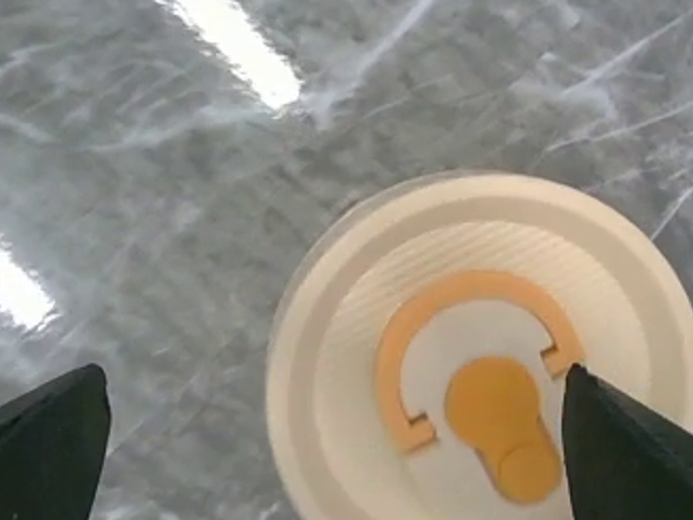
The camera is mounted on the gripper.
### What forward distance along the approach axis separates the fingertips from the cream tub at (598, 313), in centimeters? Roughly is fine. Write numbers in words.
five centimetres

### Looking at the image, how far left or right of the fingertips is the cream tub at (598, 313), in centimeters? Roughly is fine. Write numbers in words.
seven centimetres to the right

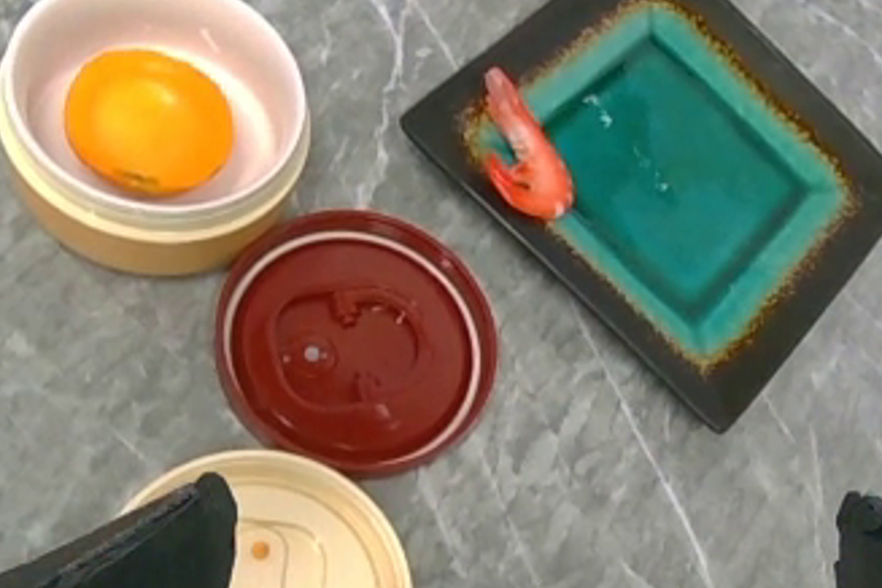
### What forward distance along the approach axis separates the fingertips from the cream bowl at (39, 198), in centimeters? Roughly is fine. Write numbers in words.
twenty-two centimetres

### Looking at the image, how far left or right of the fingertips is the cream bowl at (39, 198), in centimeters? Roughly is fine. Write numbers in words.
twenty centimetres to the left

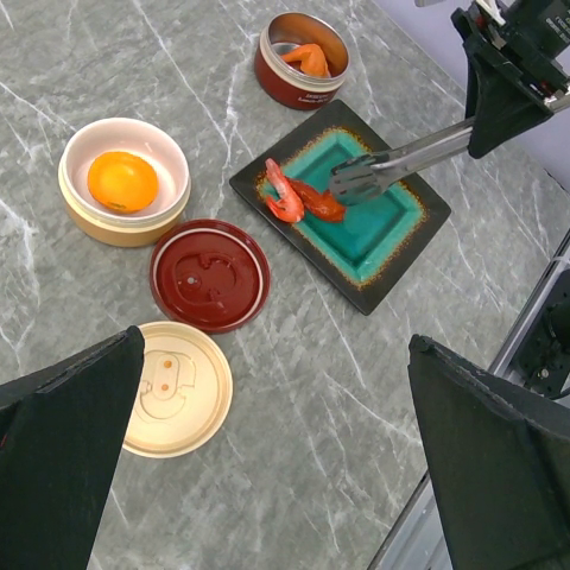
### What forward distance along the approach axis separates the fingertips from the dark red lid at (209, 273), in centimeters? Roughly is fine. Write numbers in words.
twenty-three centimetres

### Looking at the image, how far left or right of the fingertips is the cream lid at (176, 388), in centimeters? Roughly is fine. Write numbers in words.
ten centimetres to the left

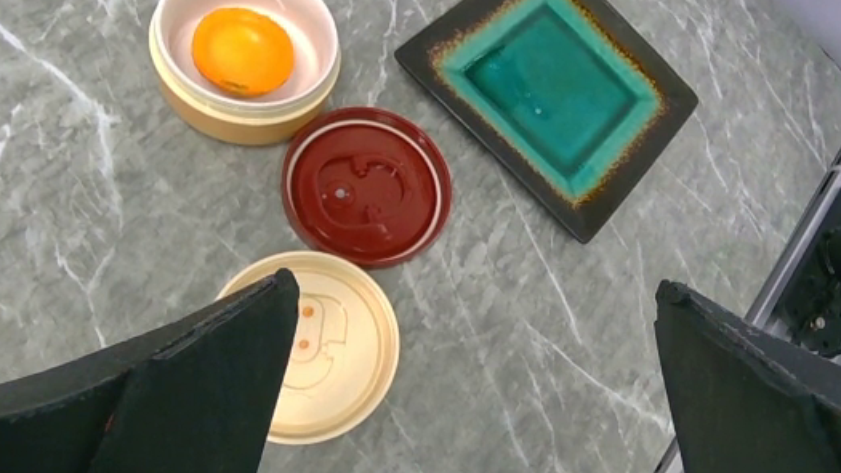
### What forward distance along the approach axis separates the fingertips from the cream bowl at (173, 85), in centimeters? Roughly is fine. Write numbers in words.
twenty-two centimetres

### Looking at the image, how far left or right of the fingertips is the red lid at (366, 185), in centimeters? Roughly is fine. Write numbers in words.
nine centimetres to the left

